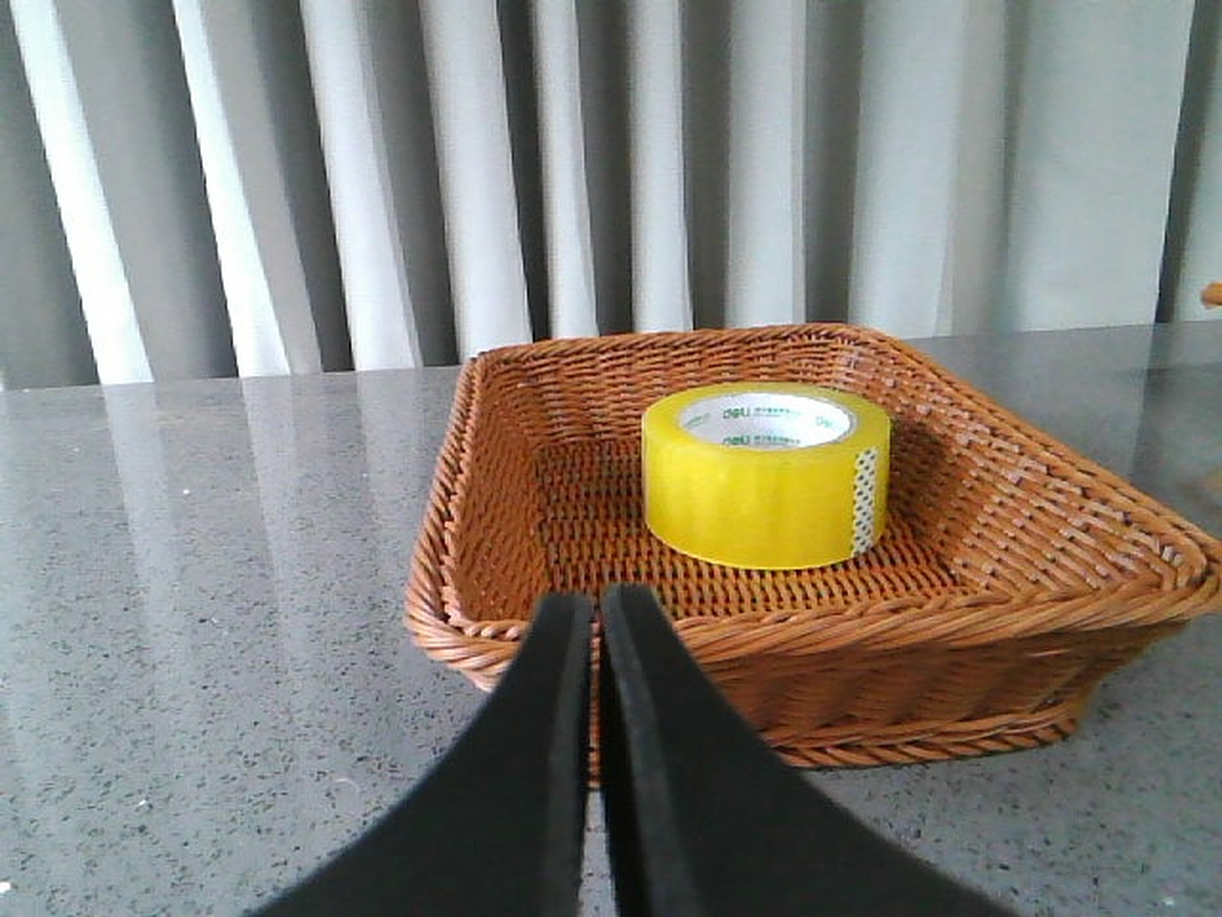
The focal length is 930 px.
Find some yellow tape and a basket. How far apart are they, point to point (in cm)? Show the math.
Yellow tape: pixel (766, 472), depth ≈ 37.9 cm
Basket: pixel (1020, 574), depth ≈ 35.0 cm
Offset across the image ≈ 9.6 cm
Depth offset = 37.9 - 35.0 = 2.9 cm
Total distance = sqrt(offset across the image^2 + depth offset^2) = sqrt(9.6^2 + 2.9^2) = 10.0 cm
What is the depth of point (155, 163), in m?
0.727
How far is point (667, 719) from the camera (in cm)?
8.1
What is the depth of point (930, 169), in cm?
74.0
